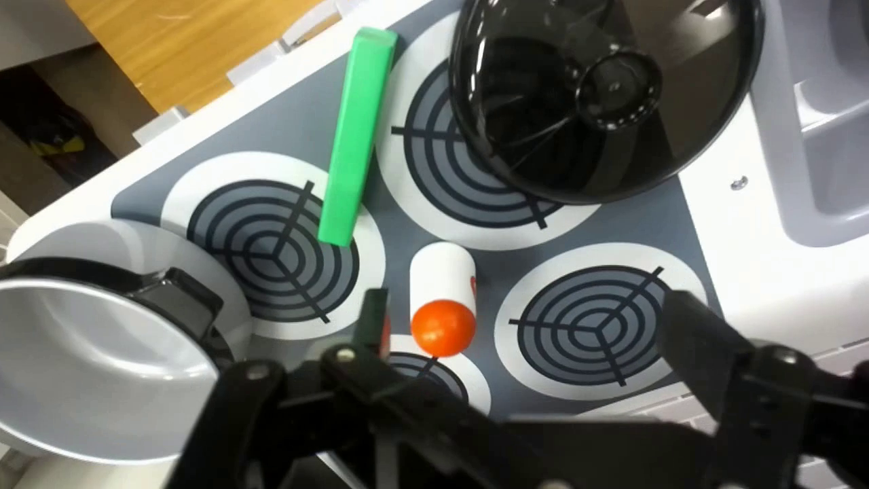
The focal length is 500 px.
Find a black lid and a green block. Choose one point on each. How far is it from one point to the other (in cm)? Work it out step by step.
Black lid: at (535, 115), depth: about 20.7 cm
Green block: at (358, 136), depth: about 19.7 cm
Offset across the image: about 7.3 cm
Depth offset = 20.7 - 19.7 = 1.0 cm
Straight-line distance = sqrt(offset across the image^2 + depth offset^2) = sqrt(7.3^2 + 1.0^2) = 7.4 cm
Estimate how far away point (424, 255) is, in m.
0.251
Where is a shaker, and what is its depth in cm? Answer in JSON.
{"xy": [441, 274], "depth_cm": 23.3}
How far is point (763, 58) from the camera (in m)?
0.200
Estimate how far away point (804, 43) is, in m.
0.260
